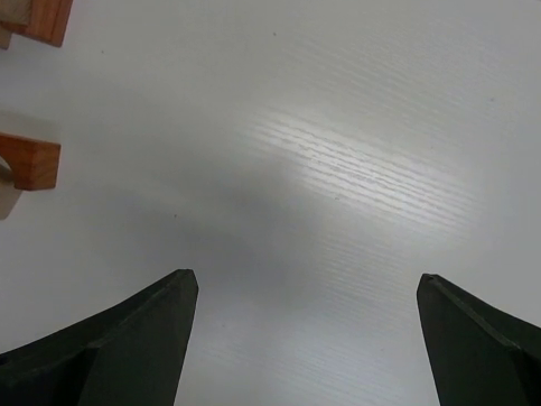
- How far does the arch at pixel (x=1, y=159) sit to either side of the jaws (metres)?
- Measured left/right from the fingertips, the arch at pixel (x=1, y=159) sits 0.191 m left.
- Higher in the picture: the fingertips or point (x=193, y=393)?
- The fingertips are higher in the picture.
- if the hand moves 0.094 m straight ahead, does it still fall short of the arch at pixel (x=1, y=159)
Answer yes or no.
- yes
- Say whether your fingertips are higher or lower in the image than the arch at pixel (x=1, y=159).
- The fingertips are lower in the image.
